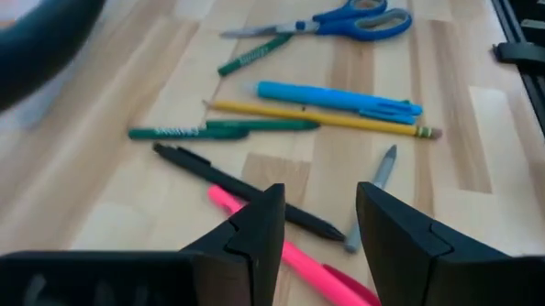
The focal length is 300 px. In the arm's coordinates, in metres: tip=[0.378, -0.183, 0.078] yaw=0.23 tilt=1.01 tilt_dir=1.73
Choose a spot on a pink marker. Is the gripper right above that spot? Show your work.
Pink marker: at (325, 281)
Spot straight below the gripper: (300, 259)
Error right in the picture ≈ 0.014 m
Error up in the picture ≈ -0.011 m
Picture right, in the arm's axes = (cos(yaw), sin(yaw)) = (cos(0.23), sin(0.23)) = (0.974, 0.228)
Picture up, in the arm's axes = (-sin(yaw), cos(yaw)) = (-0.228, 0.974)
Move = error right × picture right + error up × picture up = 0.014 × (0.974, 0.228) + (-0.011) × (-0.228, 0.974) = (0.016, -0.008) m
Goal = tip + move = (0.378, -0.183) + (0.016, -0.008) = (0.394, -0.191) m
Length of the move = √(0.016² + (-0.008)²) = 0.018 m
Lined up (within 0.02 m)? 0.018 < 0.02, so yes
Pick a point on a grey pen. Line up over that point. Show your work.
Grey pen: at (386, 166)
Spot straight below the gripper: (300, 259)
Error right in the picture ≈ 0.062 m
Error up in the picture ≈ 0.066 m
Picture right, in the arm's axes = (cos(yaw), sin(yaw)) = (cos(0.23), sin(0.23)) = (0.974, 0.228)
Picture up, in the arm's axes = (-sin(yaw), cos(yaw)) = (-0.228, 0.974)
Move = error right × picture right + error up × picture up = 0.062 × (0.974, 0.228) + 0.066 × (-0.228, 0.974) = (0.045, 0.078) m
Goal = tip + move = (0.378, -0.183) + (0.045, 0.078) = (0.423, -0.105) m
Length of the move = √(0.045² + 0.078²) = 0.090 m
Lined up before the move (within 0.02 m)? 0.090 ≥ 0.02, so no
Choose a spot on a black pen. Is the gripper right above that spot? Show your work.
Black pen: at (178, 156)
Spot straight below the gripper: (300, 259)
Error right in the picture ≈ -0.084 m
Error up in the picture ≈ 0.069 m
Picture right, in the arm's axes = (cos(yaw), sin(yaw)) = (cos(0.23), sin(0.23)) = (0.974, 0.228)
Picture up, in the arm's axes = (-sin(yaw), cos(yaw)) = (-0.228, 0.974)
Move = error right × picture right + error up × picture up = -0.084 × (0.974, 0.228) + 0.069 × (-0.228, 0.974) = (-0.098, 0.048) m
Goal = tip + move = (0.378, -0.183) + (-0.098, 0.048) = (0.280, -0.135) m
Length of the move = √((-0.098)² + 0.048²) = 0.109 m
Lined up (within 0.02 m)? 0.109 ≥ 0.02, so no
